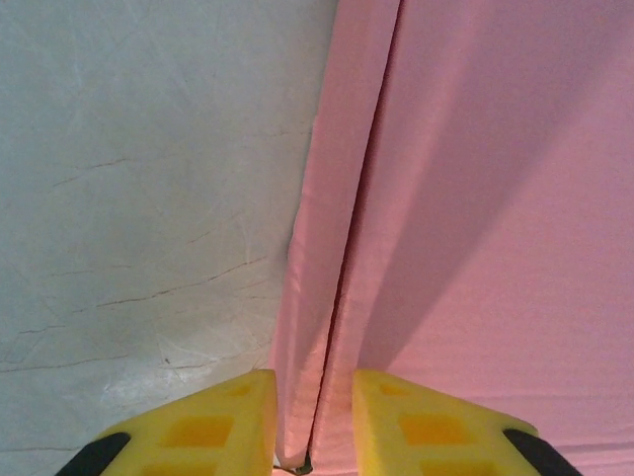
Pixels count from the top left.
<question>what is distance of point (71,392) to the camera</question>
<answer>about 4.0 inches</answer>
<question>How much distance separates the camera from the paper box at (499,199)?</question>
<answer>about 5.1 inches</answer>
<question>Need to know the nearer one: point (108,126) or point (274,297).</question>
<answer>point (108,126)</answer>
